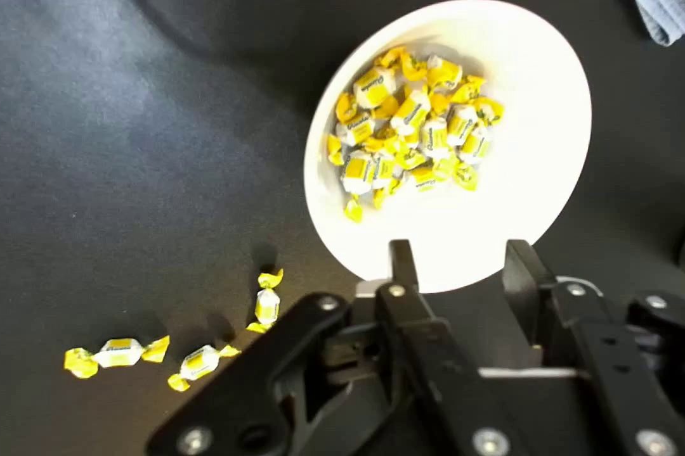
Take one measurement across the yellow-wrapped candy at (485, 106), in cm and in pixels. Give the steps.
True span: about 2.1 cm
Edges: (476, 99), (500, 120)
Span in pixels = sqrt((500 - 476)^2 + (120 - 99)^2) = 32 px
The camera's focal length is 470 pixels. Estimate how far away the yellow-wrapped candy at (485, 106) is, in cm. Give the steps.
Distance = focal length * true span / span in pixels = 470 * 2.1 / 32 = 30.8 cm
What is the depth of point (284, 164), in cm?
29.6
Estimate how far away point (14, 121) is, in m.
0.238
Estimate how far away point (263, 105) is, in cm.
27.4
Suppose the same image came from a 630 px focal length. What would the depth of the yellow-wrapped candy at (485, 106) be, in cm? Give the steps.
Distance = focal length * true span / span in pixels = 630 * 2.1 / 32 = 41.3 cm
